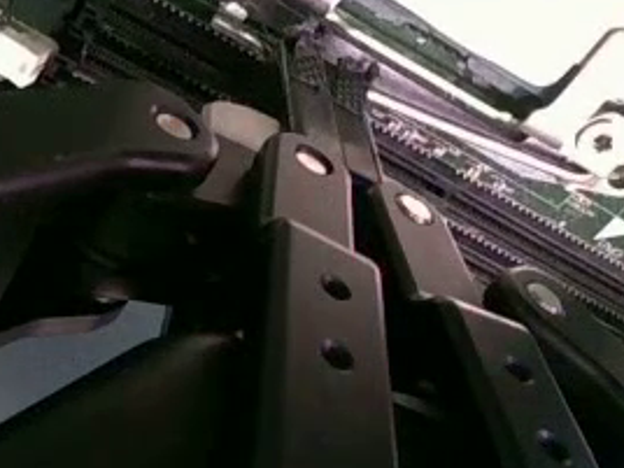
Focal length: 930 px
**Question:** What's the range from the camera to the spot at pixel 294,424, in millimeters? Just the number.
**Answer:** 76

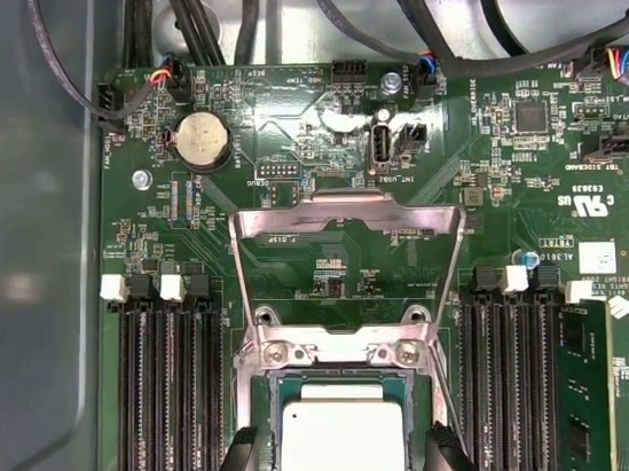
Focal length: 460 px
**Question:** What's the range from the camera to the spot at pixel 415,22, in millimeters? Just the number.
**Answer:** 135

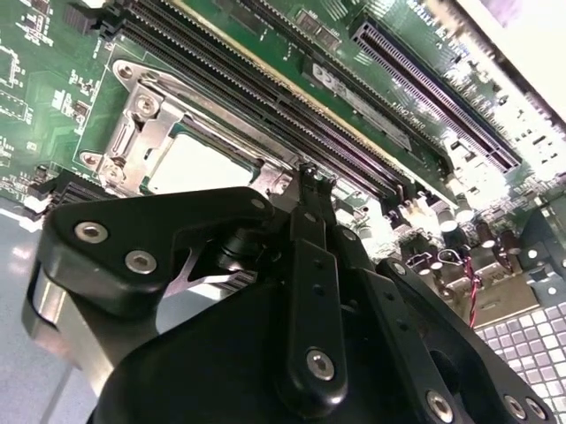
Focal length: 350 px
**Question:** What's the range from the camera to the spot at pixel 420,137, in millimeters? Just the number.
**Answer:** 143

